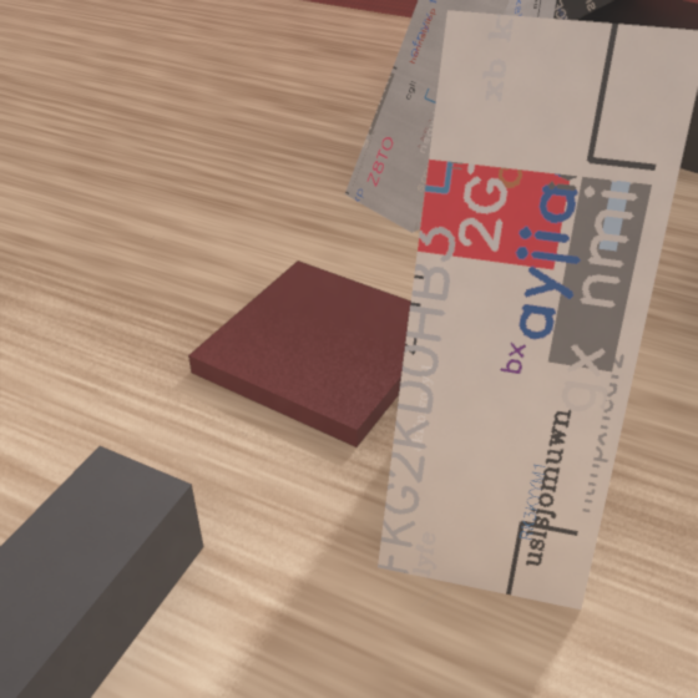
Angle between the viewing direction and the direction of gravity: 49 degrees
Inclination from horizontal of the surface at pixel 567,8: 90 degrees
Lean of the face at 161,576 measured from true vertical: 0 degrees
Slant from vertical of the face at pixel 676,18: 90 degrees
